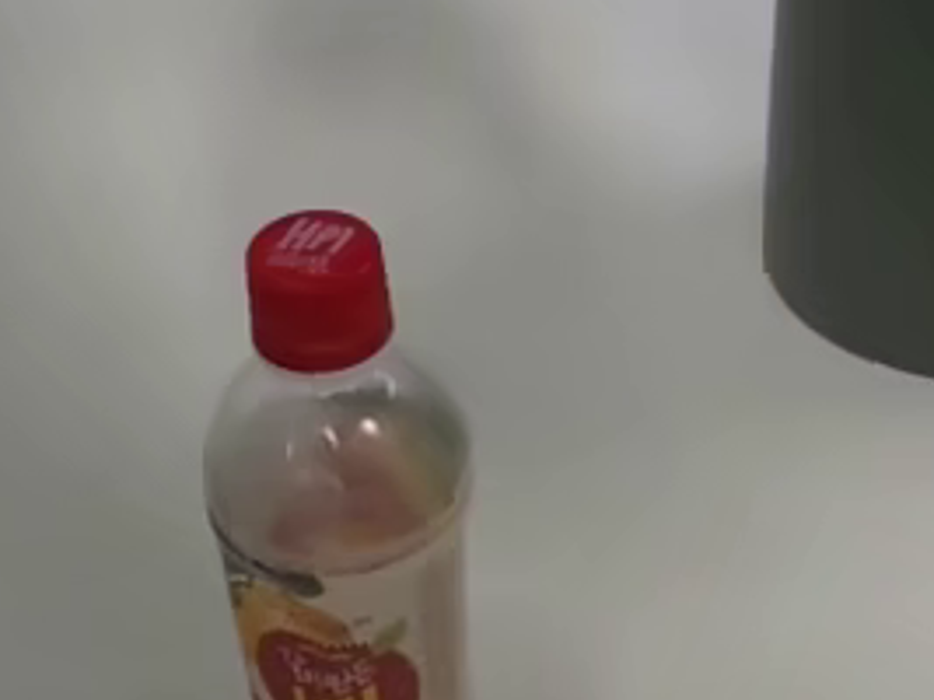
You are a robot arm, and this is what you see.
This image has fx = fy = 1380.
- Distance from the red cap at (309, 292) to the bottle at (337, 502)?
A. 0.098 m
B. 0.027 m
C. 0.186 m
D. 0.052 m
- D. 0.052 m
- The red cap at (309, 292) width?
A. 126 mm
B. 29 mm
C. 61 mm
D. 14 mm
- B. 29 mm
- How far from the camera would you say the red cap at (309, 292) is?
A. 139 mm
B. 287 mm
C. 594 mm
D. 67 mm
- B. 287 mm
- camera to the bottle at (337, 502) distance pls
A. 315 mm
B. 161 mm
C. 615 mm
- A. 315 mm
